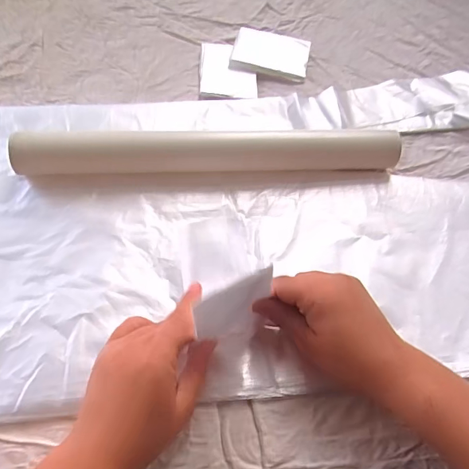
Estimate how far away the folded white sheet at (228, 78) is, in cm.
49.0
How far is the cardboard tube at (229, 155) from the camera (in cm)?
41.0
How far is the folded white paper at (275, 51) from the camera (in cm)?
50.7
